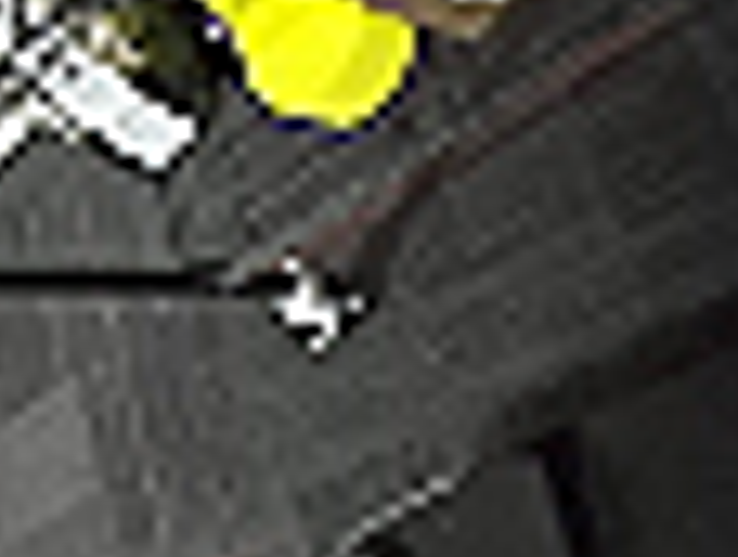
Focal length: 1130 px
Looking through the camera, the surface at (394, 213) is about 48in away.
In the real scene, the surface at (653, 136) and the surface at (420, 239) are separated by 11in, point to point.
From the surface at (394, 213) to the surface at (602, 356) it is 12in.
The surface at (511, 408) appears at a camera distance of 44in.
